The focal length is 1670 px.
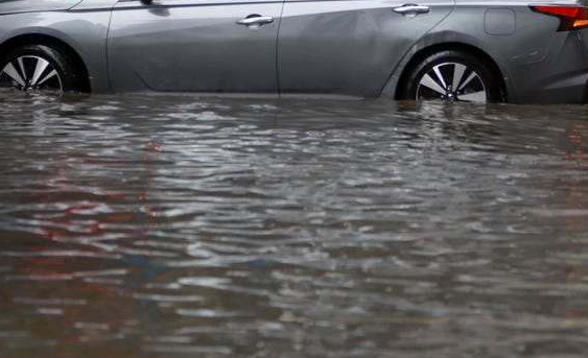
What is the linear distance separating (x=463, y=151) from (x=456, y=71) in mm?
1650

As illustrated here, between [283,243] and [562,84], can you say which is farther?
[562,84]

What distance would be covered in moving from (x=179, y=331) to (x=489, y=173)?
151 inches

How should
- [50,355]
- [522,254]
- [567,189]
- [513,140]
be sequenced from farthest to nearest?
[513,140]
[567,189]
[522,254]
[50,355]

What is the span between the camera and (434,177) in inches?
352

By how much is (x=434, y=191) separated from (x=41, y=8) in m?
4.00

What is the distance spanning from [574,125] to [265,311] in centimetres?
566

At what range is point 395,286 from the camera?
6373 mm

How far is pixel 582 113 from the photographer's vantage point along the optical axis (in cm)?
1184

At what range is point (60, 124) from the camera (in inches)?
417

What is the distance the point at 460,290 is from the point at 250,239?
1.19m

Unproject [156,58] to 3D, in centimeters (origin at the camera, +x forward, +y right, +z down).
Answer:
(1140, -94, -82)

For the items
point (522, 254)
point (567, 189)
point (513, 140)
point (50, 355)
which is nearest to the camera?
point (50, 355)

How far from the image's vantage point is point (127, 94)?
37.7ft

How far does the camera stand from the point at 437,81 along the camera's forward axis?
450 inches

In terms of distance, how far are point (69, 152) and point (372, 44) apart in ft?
8.78

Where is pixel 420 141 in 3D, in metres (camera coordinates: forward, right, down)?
(10.24, 0.78, -0.23)

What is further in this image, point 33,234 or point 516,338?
point 33,234

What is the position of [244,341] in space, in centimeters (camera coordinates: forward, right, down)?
(553, -16, 54)

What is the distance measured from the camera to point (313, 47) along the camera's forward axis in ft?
37.4

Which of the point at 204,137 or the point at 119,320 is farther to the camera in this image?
the point at 204,137

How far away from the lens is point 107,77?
11.4 metres

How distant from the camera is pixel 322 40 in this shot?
1136 cm
